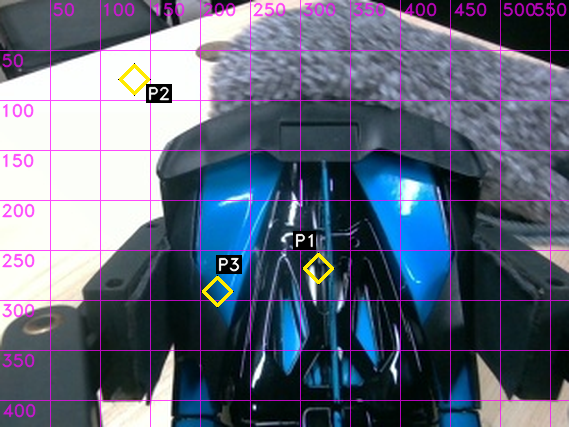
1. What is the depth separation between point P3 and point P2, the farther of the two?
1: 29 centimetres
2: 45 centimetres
1
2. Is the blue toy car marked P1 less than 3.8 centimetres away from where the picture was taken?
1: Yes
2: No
2
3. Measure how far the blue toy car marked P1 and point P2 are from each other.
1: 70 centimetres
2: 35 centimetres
2
